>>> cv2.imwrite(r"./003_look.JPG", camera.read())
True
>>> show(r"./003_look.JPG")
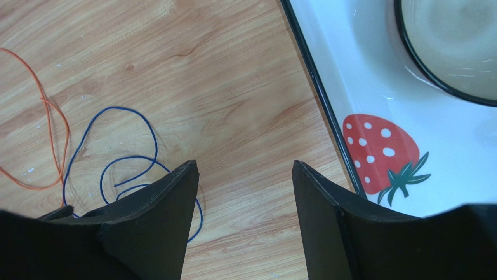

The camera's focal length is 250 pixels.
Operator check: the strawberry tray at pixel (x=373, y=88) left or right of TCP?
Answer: Right!
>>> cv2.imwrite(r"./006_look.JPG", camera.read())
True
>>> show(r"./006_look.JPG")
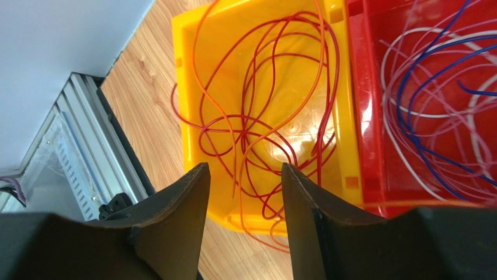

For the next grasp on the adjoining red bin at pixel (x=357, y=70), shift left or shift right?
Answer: Right.
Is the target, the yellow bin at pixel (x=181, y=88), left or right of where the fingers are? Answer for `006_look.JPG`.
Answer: For the yellow bin at pixel (x=181, y=88), it's left.
